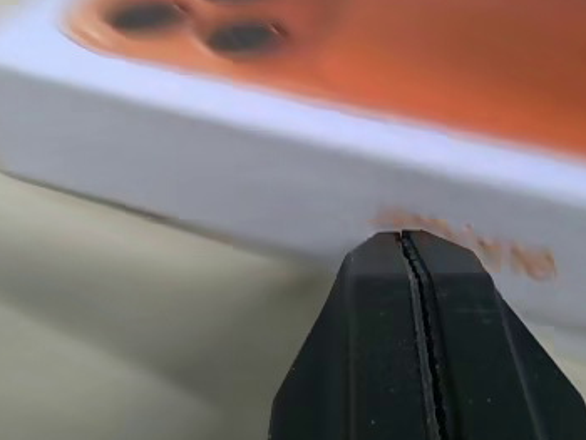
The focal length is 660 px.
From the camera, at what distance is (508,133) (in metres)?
0.097

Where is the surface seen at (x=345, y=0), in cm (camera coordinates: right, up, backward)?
(1.1, 4.4, -13.0)

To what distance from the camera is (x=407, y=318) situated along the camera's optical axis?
68 mm

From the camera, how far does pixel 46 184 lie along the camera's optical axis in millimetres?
134

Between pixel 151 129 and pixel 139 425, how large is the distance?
4.7 centimetres

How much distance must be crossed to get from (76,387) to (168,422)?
0.052 feet

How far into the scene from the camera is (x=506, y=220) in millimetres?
95

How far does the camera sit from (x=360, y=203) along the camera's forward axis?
10.3 cm

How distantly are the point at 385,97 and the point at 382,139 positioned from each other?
0.035 feet

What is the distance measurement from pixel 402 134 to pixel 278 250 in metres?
0.036

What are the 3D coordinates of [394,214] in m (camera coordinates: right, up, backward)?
(0.016, 0.001, -0.102)

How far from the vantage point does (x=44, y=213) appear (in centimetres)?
12.8

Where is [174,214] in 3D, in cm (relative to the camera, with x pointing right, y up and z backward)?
(-2.2, 0.1, -12.6)

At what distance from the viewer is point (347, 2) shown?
130mm

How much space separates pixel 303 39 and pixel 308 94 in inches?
0.71

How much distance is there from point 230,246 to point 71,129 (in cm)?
3.6

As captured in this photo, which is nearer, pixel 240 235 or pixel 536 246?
pixel 536 246

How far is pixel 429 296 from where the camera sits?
72 millimetres

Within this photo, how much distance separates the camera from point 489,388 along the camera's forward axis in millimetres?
61

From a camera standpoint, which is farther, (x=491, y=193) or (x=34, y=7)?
(x=34, y=7)

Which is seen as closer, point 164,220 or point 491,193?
point 491,193
